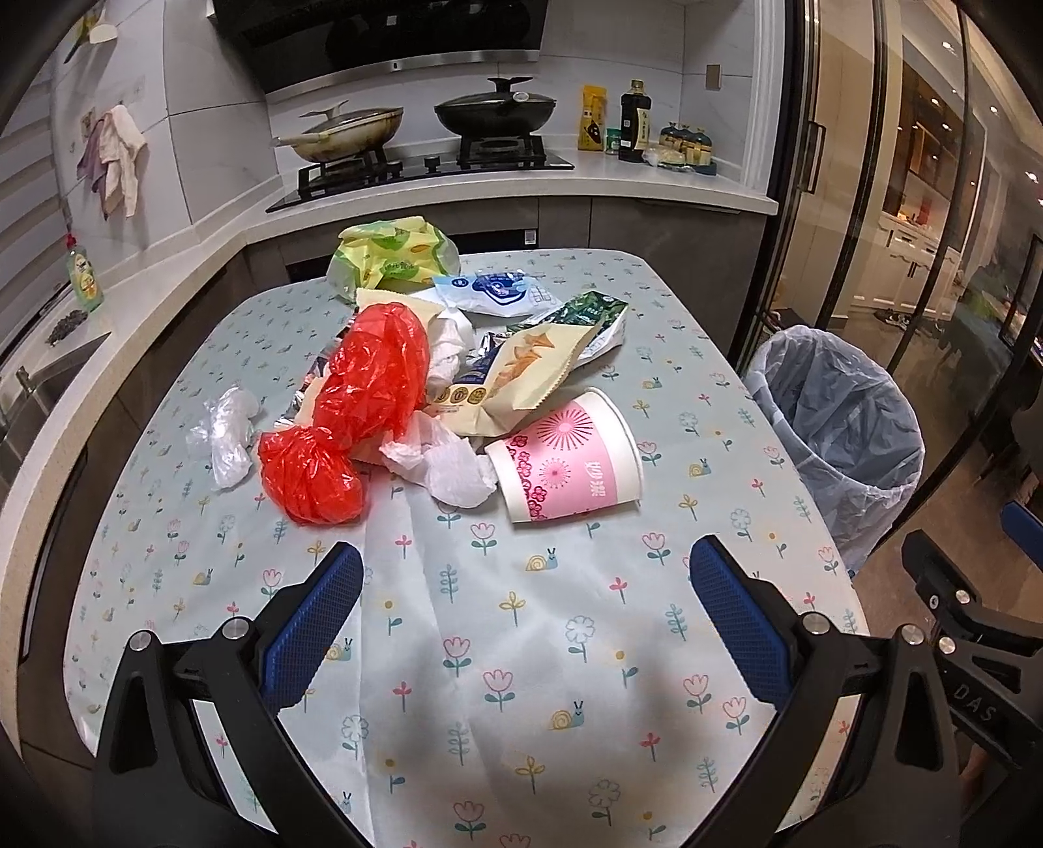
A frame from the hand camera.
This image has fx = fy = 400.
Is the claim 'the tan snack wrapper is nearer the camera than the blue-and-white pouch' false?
no

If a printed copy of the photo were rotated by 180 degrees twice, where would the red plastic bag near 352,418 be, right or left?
left

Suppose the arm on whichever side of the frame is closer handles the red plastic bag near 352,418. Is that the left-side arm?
yes

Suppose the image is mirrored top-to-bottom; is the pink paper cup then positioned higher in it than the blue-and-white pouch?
yes

